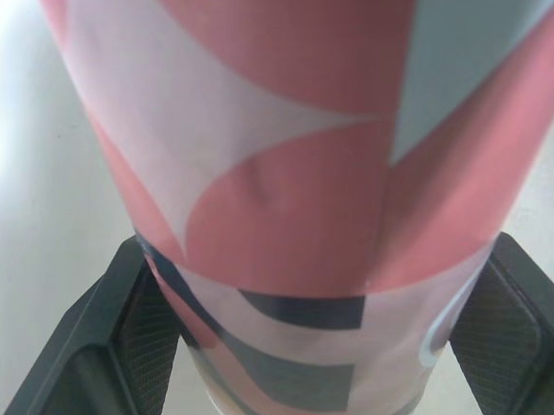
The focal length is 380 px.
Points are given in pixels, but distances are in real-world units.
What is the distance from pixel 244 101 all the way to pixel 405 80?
0.057ft

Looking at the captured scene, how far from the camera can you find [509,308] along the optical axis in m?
0.062

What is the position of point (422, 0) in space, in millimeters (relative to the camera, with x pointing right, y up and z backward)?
(14, 20, -37)

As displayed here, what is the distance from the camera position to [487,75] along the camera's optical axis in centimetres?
4.3

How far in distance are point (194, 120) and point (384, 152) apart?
0.023 m

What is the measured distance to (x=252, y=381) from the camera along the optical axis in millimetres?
61

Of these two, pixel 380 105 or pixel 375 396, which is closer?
pixel 380 105

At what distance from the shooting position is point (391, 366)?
0.198 feet

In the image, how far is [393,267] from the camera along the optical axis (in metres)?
0.055

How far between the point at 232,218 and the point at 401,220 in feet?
0.074

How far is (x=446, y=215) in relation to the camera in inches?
2.09

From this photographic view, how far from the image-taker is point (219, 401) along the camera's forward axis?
2.90 inches

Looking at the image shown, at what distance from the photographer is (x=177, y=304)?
60mm

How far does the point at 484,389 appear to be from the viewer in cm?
6.8

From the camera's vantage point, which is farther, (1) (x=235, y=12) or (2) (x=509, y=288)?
(2) (x=509, y=288)

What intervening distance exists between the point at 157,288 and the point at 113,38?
0.042 meters

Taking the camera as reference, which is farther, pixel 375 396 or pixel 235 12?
pixel 375 396

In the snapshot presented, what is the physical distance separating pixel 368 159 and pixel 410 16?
15mm

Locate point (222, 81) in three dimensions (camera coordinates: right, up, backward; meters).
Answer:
(-0.006, 0.014, -0.041)

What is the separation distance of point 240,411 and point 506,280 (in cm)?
5.3

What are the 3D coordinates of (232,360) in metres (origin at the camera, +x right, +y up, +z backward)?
(-0.007, -0.025, -0.060)
